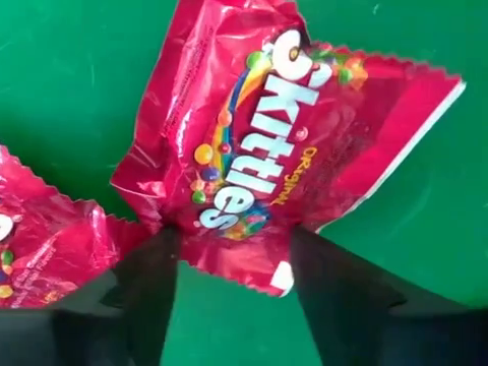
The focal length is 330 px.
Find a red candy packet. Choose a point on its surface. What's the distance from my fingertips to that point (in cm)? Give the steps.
Where the fingertips would meet: pixel (238, 243), depth ≈ 11.0 cm
Red candy packet: pixel (285, 117), depth ≈ 7.8 cm
Forward = object depth − fingertip depth = 7.8 − 11.0 = -3.2 cm
Right of the fingertips ≈ 0.8 cm
Down from the fingertips ≈ -3.5 cm
Straight-line distance = √(forward² + right² + down²) = √((-3.2)² + 0.8² + (-3.5)²) = 4.8 cm
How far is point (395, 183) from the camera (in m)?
0.106
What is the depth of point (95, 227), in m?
0.090
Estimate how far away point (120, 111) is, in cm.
9.1
